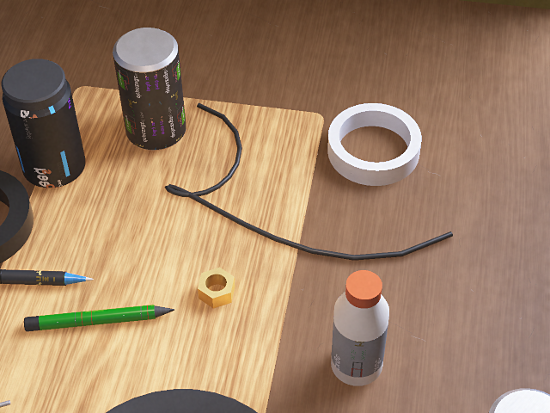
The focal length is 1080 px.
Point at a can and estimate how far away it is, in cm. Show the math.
Pixel: (150, 88)
Opposite edges: (141, 28), (161, 149)
Span in the image = sqrt((161 - 141)**2 + (149 - 28)**2) = 123 px
Physical span ~ 13.2 cm
Distance from the camera = focal length * physical span / span in the image = 1080 * 13.2 / 123 = 115.9 cm
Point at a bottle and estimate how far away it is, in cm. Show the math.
Pixel: (359, 329)
Opposite edges: (333, 325), (387, 330)
Span in the image = sqrt((387 - 333)**2 + (330 - 325)**2) = 54 px
Physical span ~ 4.6 cm
Distance from the camera = focal length * physical span / span in the image = 1080 * 4.6 / 54 = 92.0 cm
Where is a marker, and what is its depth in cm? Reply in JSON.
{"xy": [39, 277], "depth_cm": 103.8}
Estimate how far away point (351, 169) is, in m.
1.120
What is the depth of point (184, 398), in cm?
94.7
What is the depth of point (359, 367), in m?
0.952
